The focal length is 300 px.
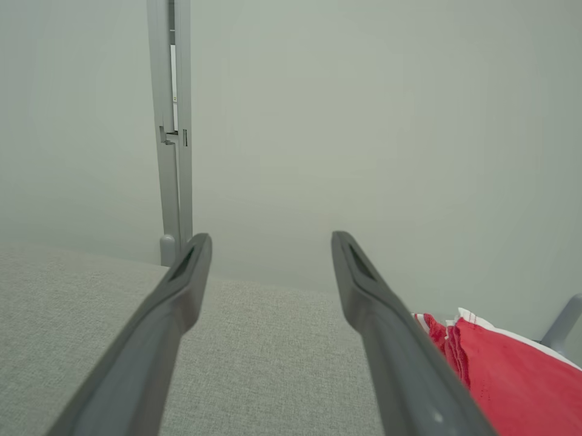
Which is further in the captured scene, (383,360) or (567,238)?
(567,238)

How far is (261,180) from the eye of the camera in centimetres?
64.7

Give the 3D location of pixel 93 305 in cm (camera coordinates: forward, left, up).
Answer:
(31.4, 22.1, -9.9)

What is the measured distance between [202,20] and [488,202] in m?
0.662

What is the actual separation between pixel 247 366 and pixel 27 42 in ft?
2.463

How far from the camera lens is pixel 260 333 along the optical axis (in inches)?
12.75

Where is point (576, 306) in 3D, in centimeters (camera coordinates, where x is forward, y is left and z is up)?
(73.6, -66.0, -20.6)

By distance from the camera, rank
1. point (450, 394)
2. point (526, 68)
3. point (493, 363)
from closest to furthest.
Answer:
point (450, 394) → point (493, 363) → point (526, 68)

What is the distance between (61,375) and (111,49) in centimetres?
58.4

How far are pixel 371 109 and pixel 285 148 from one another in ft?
0.583

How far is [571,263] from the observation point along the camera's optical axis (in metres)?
0.701

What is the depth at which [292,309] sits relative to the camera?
14.71 inches

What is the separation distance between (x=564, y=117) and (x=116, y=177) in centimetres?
91.3

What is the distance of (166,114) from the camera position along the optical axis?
59.8cm

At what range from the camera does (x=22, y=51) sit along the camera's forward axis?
0.548 m

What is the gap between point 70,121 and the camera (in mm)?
606

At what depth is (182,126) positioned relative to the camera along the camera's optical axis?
608mm

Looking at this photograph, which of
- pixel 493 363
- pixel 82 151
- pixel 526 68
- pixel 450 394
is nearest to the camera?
pixel 450 394

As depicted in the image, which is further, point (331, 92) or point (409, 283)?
point (409, 283)

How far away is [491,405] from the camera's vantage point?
0.221 meters

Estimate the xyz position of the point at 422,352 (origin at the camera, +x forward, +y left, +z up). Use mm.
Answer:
(68, -28, -29)

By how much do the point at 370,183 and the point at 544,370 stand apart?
1.401 feet
